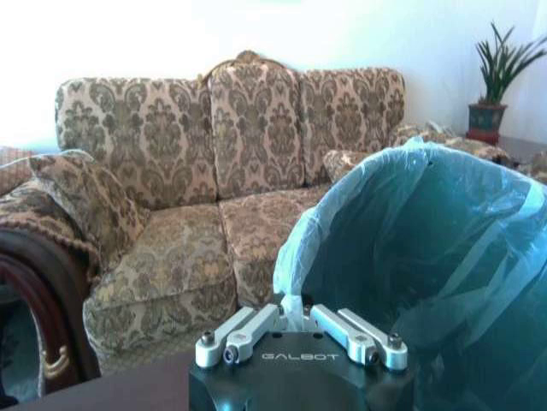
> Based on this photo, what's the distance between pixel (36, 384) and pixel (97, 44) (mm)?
Approx. 1316 millimetres
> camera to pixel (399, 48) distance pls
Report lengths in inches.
Approx. 83.4 inches
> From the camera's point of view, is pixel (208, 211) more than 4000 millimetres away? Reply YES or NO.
NO
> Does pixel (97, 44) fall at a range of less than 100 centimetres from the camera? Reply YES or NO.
NO
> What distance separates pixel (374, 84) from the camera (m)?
Approx. 1.796 metres
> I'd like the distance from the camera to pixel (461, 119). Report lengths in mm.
Approx. 2447 millimetres
